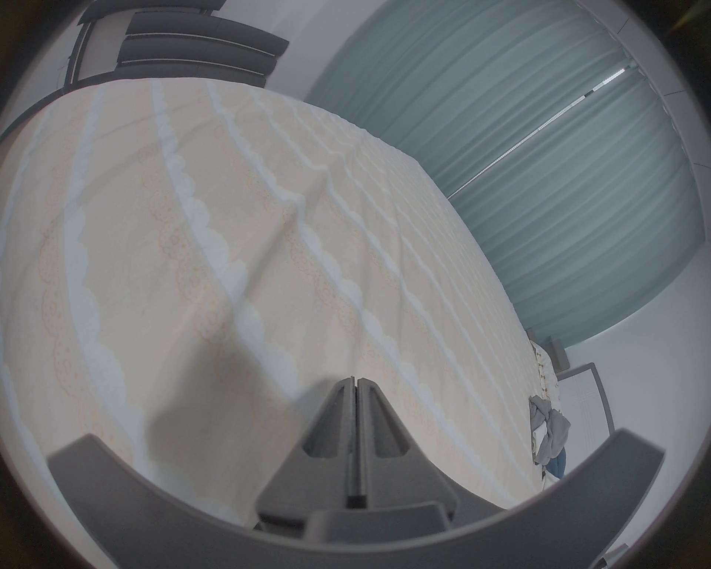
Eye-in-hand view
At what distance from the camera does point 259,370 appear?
8.4 centimetres
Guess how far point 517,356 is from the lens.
52.0 centimetres
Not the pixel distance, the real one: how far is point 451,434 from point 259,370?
19.4 centimetres
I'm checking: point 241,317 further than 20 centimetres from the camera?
No
